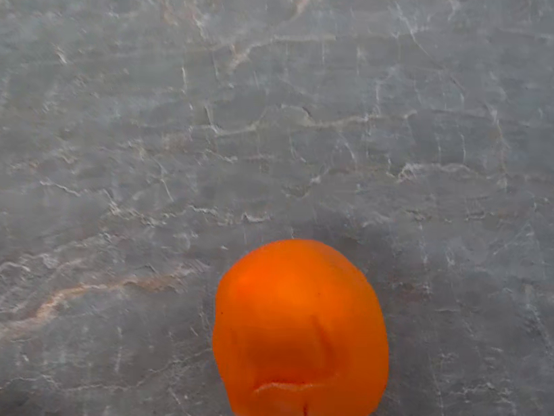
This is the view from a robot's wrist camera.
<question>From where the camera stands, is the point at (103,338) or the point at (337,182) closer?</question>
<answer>The point at (103,338)</answer>
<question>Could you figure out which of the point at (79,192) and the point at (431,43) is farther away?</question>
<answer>The point at (431,43)</answer>
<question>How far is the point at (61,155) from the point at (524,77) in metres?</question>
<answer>0.298 metres</answer>
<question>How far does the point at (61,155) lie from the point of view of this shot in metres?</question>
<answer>0.291 metres</answer>
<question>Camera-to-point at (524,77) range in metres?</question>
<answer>0.308 metres</answer>
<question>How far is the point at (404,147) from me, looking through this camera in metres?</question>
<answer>0.284 metres</answer>
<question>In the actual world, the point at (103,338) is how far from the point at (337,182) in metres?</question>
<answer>0.156 metres</answer>
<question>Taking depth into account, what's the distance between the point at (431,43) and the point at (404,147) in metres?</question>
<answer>0.084 metres</answer>
